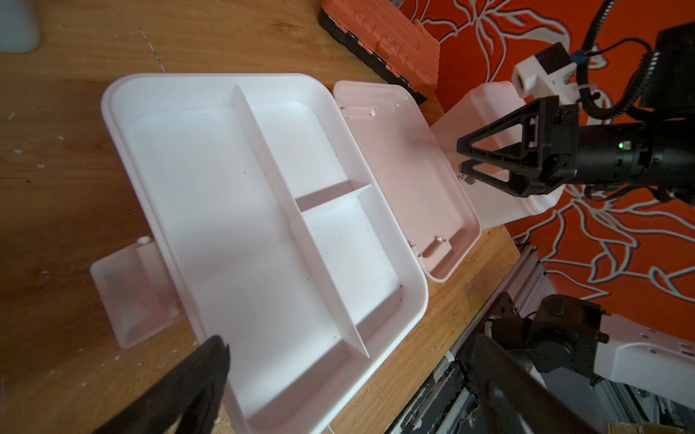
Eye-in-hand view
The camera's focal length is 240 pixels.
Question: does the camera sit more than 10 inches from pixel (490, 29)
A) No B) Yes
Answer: B)

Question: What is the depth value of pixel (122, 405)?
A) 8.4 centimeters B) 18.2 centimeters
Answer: B)

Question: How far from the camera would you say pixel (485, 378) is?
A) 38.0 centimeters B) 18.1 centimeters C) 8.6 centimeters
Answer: C)

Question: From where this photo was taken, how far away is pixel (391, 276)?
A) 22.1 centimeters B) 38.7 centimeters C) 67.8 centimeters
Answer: A)

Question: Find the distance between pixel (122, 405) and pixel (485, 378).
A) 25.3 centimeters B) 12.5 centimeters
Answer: A)

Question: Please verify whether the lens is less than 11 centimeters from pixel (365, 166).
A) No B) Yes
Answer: A)

